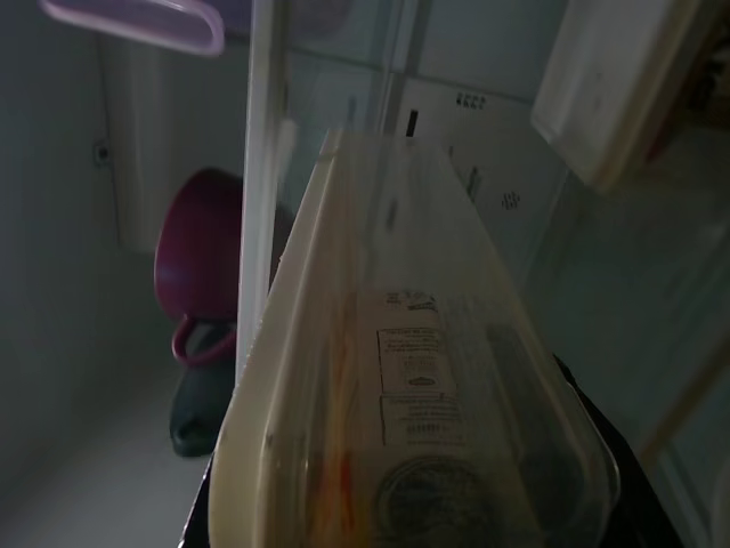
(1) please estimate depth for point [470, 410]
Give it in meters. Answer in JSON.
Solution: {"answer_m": 0.071}
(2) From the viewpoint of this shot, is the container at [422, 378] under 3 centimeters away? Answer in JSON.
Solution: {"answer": false}
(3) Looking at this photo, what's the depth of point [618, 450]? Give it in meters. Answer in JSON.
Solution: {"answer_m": 0.069}
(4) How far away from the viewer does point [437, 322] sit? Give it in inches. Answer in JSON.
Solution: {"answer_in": 3.5}
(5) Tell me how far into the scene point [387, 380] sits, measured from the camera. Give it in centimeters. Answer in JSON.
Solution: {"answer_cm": 7.4}
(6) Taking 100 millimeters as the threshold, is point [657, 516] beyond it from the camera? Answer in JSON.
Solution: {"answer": false}
